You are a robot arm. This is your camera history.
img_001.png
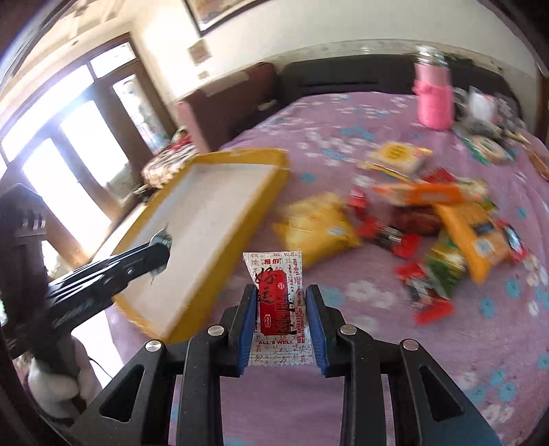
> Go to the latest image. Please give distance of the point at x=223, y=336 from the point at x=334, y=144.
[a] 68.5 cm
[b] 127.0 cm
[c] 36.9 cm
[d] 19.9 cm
c
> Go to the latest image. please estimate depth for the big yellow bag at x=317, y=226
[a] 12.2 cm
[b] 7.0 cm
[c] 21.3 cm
c
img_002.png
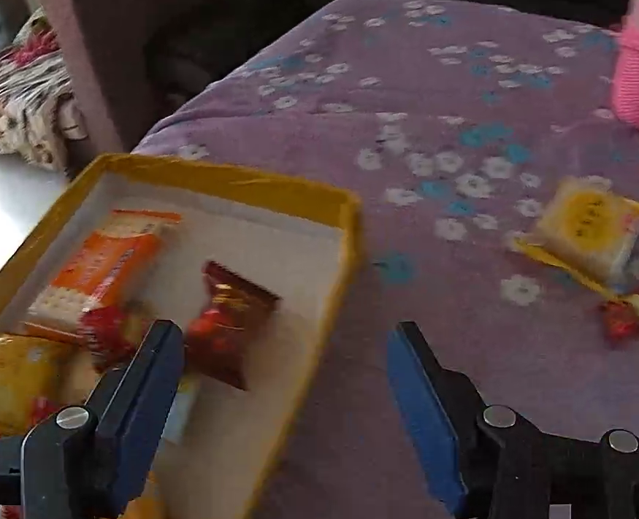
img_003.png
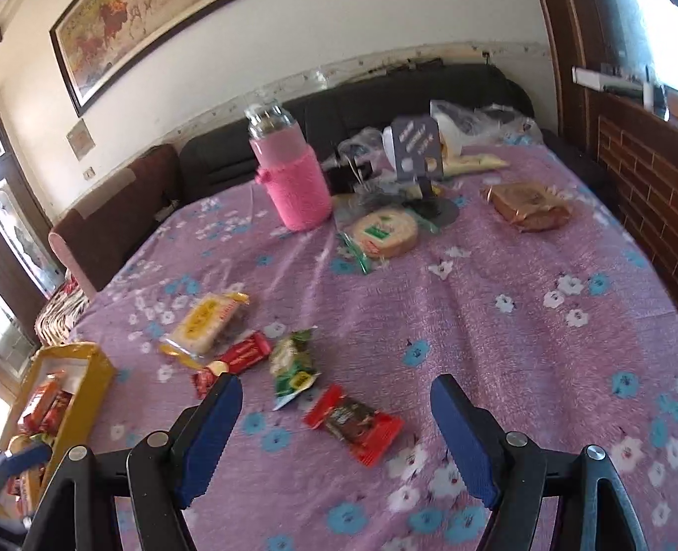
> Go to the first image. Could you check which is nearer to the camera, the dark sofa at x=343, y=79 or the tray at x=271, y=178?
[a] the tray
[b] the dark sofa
a
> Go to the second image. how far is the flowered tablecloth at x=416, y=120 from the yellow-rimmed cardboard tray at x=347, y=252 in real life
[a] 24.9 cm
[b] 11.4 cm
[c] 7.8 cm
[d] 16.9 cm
d
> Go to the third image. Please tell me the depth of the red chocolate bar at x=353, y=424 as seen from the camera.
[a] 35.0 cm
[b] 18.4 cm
b
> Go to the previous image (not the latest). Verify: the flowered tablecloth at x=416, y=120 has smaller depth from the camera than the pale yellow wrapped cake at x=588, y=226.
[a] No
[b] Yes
a
